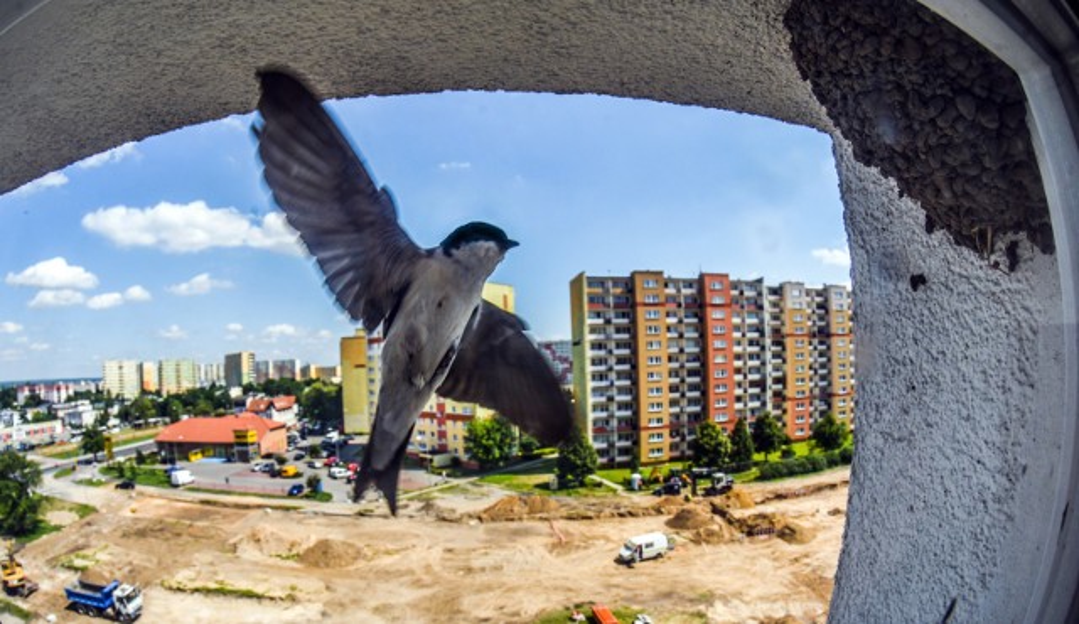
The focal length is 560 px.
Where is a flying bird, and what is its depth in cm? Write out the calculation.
Position in the image: (402, 285)
Opposite edges: (260, 73), (540, 441)
Apparent size = √((540 - 260)² + (441 - 73)²) = 462 px
Real size ≈ 24.0 cm
Distance from the camera = focal length · real size / apparent size = 560 · 24.0 / 462 = 29.1 cm
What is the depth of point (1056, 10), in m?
0.24
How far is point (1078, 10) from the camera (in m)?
0.24
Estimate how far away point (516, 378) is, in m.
0.34
